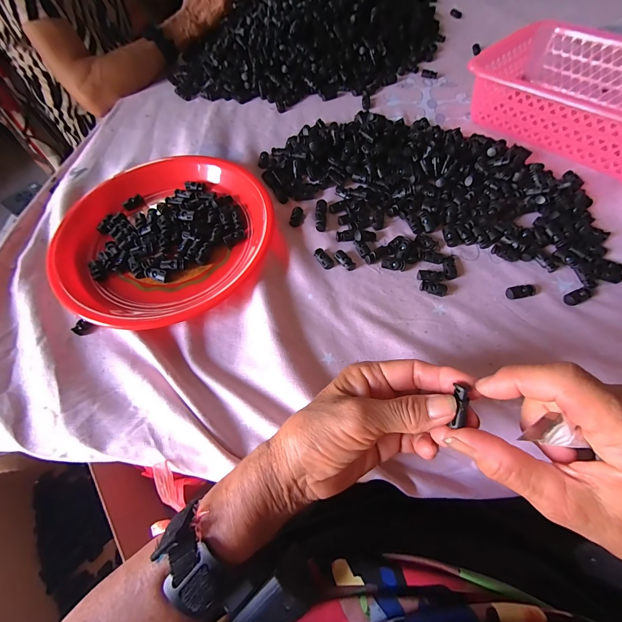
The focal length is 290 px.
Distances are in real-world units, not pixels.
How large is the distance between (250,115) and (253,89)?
5.8 cm

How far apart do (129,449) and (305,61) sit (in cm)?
61.9

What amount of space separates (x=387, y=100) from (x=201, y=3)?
0.383 m

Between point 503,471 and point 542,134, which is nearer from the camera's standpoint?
point 503,471

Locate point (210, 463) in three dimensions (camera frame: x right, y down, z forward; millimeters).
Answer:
(-90, 137, 263)

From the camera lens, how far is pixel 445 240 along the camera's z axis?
1.166 ft

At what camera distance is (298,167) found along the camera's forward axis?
409 mm

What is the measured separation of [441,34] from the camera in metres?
0.581

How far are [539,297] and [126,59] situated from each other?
73.6cm

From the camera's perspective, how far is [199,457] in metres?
0.261

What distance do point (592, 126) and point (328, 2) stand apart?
45.3 cm

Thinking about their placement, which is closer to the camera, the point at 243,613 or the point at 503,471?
the point at 503,471

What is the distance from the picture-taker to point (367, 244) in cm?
36.0

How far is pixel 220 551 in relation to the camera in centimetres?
17.7

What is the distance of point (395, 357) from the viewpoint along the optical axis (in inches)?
11.58

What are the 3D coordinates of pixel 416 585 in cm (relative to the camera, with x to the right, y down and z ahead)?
(7.0, 18.1, 19.3)

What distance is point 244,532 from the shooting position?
0.182 meters

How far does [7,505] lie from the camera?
0.599 meters

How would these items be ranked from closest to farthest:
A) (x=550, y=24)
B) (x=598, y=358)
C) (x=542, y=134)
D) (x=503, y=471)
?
(x=503, y=471)
(x=598, y=358)
(x=542, y=134)
(x=550, y=24)

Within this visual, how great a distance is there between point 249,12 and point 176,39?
0.466ft

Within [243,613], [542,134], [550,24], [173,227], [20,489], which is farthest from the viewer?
[20,489]

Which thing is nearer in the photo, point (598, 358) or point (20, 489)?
point (598, 358)

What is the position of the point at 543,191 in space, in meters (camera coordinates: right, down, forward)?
(0.288, -0.148, 0.362)
